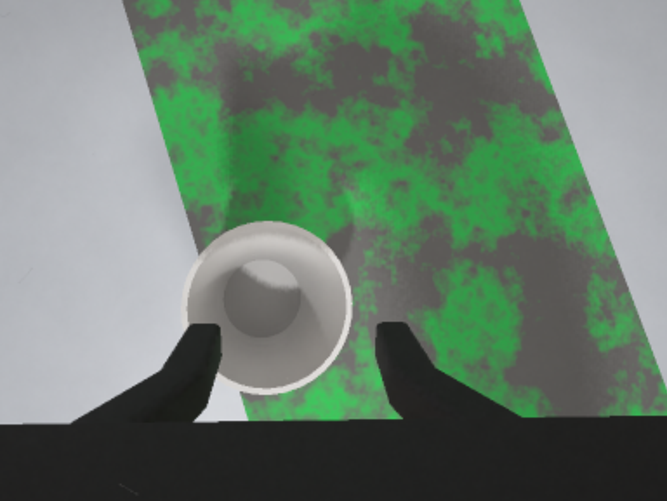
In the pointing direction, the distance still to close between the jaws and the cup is 0.184 metres.
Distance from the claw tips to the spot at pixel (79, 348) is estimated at 0.244 metres.
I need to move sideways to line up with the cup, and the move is 0.021 metres left.
